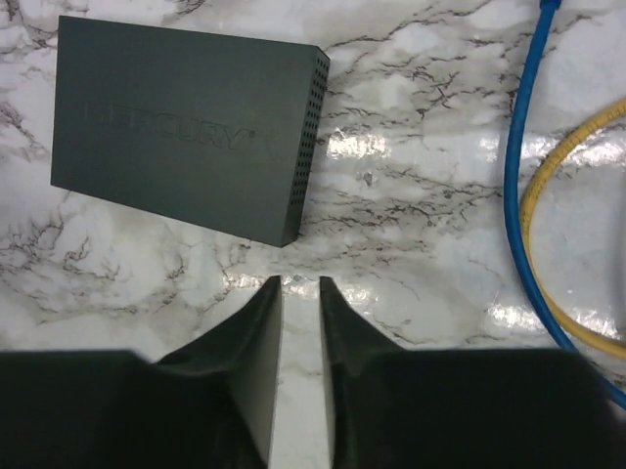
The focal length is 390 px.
Judging by the image, how wide do you think the switch seen at (181, 132) is, in cm?
9.8 centimetres.
